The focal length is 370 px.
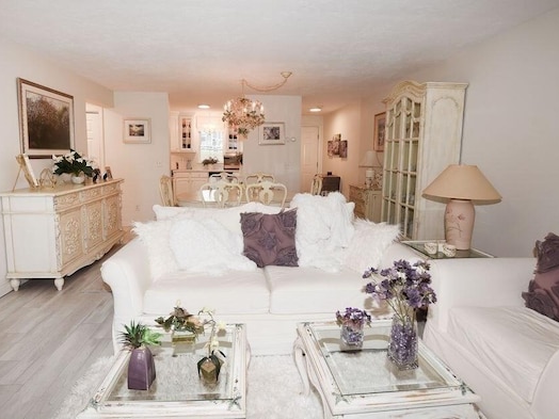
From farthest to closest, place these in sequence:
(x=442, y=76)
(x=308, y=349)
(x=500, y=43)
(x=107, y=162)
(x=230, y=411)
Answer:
(x=107, y=162), (x=442, y=76), (x=500, y=43), (x=308, y=349), (x=230, y=411)

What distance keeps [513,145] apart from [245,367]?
115 inches

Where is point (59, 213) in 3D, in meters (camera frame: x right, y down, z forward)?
(-2.12, 0.04, 3.55)

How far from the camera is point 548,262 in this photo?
2.11 meters

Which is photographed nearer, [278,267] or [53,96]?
[278,267]

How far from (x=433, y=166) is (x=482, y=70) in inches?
39.1

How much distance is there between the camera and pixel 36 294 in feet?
11.5

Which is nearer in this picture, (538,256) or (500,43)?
(538,256)

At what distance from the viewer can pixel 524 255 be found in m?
3.13

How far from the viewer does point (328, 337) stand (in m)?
1.90

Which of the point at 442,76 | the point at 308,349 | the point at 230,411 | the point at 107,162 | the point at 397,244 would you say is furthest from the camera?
the point at 107,162

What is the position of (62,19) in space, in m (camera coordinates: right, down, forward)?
(-1.76, -1.53, 2.99)

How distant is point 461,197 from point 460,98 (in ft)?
5.13

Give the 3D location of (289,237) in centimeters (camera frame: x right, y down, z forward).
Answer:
(8, 22, 290)

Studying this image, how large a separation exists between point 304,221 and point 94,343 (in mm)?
1758

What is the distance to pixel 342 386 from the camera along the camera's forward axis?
1522 mm

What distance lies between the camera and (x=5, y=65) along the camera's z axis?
3.50 m

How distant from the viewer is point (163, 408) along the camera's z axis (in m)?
1.37

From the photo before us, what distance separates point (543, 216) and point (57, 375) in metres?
3.55

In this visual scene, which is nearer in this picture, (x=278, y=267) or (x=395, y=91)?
(x=278, y=267)

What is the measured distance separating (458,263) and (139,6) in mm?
2823

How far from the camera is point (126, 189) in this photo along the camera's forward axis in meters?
6.87

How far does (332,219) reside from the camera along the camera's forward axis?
2.97m
